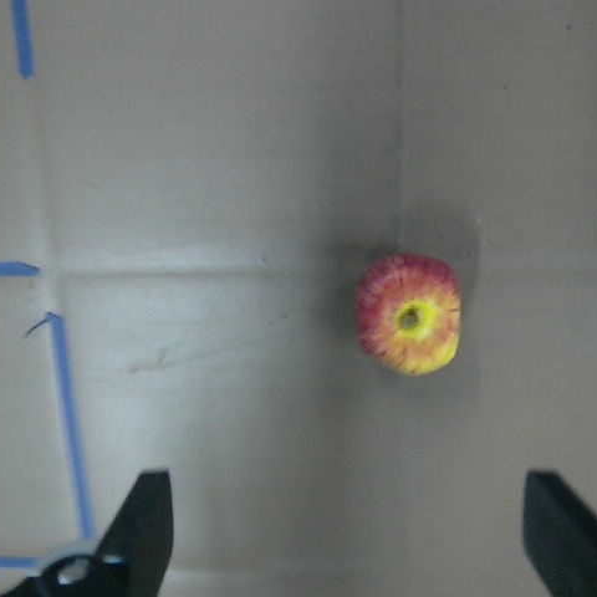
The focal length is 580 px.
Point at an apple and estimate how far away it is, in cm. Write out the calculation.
Pixel: (407, 292)
Edges: (407, 254), (407, 373)
Apparent size = 373 − 254 = 119 px
Physical size ≈ 6.5 cm
Depth = focal length × physical size ÷ apparent size = 580 × 6.5 ÷ 119 = 31.7 cm
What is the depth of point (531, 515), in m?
0.142
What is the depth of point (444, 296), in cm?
30.5
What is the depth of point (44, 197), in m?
0.373
